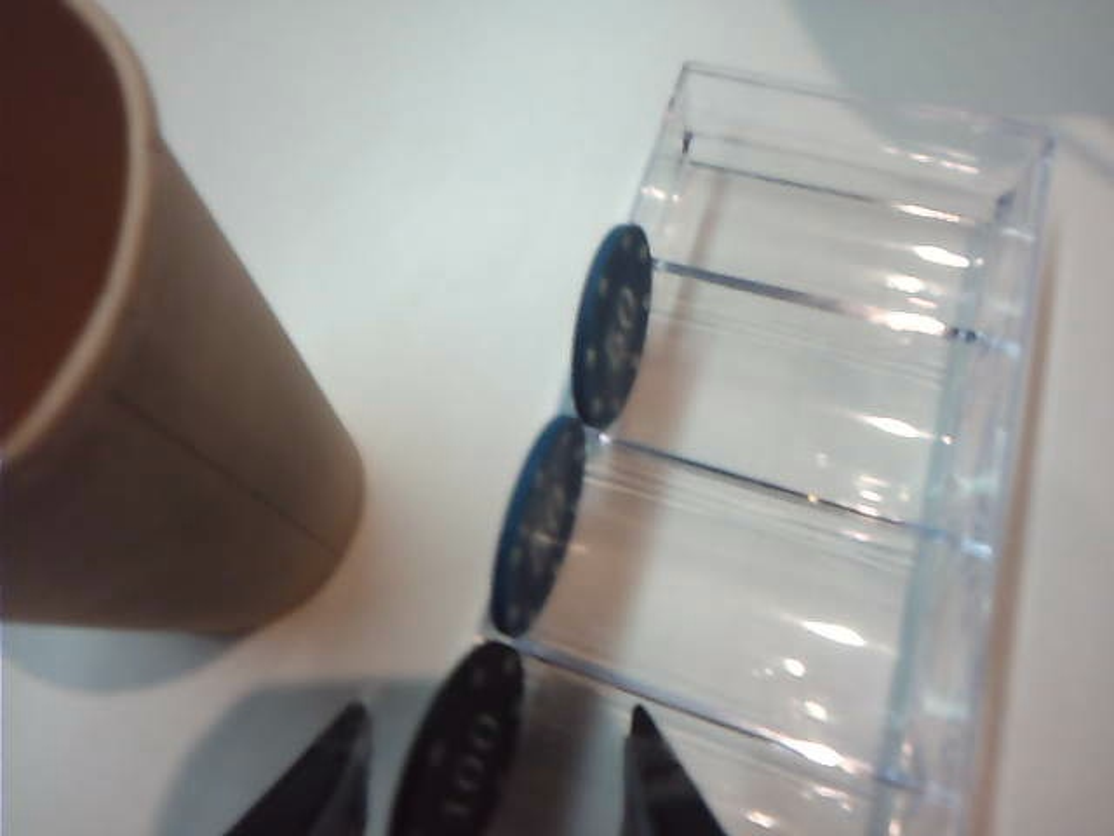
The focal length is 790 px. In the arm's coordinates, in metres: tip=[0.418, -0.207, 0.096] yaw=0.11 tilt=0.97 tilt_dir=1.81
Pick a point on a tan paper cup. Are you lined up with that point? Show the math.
Tan paper cup: pixel (183, 474)
Where the gripper would land if lowered straight down: (570, 760)
Gap right in the image ≈ -0.034 m
Gap up in the image ≈ 0.027 m
Image right, in the arm's axes = (cos(yaw), sin(yaw)) = (cos(0.11), sin(0.11)) = (0.994, 0.110)
Image up, in the arm's axes = (-sin(yaw), cos(yaw)) = (-0.110, 0.994)
Move = gap right · image right + gap up · image up = -0.034 · (0.994, 0.110) + 0.027 · (-0.110, 0.994) = (-0.037, 0.023) m
New position = tip + move = (0.418, -0.207) + (-0.037, 0.023) = (0.381, -0.184) m
Length of the move = √((-0.037)² + 0.023²) = 0.044 m
Lined up (within 0.02 m)? 0.044 ≥ 0.02, so no
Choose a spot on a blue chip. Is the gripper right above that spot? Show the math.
Blue chip: pixel (613, 317)
Where the gripper would land if lowered straight down: (570, 760)
Gap right in the image ≈ 0.012 m
Gap up in the image ≈ 0.072 m
Image right, in the arm's axes = (cos(yaw), sin(yaw)) = (cos(0.11), sin(0.11)) = (0.994, 0.110)
Image up, in the arm's axes = (-sin(yaw), cos(yaw)) = (-0.110, 0.994)
Move = gap right · image right + gap up · image up = 0.012 · (0.994, 0.110) + 0.072 · (-0.110, 0.994) = (0.004, 0.073) m
New position = tip + move = (0.418, -0.207) + (0.004, 0.073) = (0.422, -0.134) m
Length of the move = √(0.004² + 0.073²) = 0.073 m
Lined up (within 0.02 m)? 0.073 ≥ 0.02, so no
